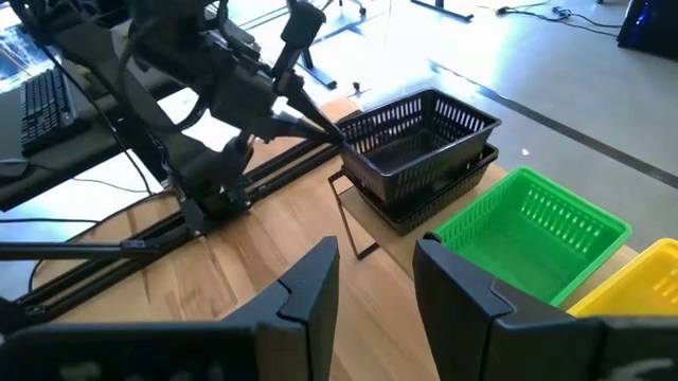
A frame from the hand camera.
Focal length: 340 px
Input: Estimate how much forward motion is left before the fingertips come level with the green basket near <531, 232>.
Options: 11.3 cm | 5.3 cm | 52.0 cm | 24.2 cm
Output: 24.2 cm
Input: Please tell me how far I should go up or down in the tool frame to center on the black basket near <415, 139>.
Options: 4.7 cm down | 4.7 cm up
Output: 4.7 cm down
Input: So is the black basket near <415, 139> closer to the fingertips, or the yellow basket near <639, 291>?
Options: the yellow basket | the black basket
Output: the yellow basket
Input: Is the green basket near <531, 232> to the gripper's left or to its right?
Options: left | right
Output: right
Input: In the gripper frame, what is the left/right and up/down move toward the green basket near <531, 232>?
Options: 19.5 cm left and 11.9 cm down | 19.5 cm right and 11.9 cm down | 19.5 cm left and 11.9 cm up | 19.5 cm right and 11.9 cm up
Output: 19.5 cm right and 11.9 cm down
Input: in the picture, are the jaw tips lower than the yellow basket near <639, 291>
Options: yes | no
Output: no
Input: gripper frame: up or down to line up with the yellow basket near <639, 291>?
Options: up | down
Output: down
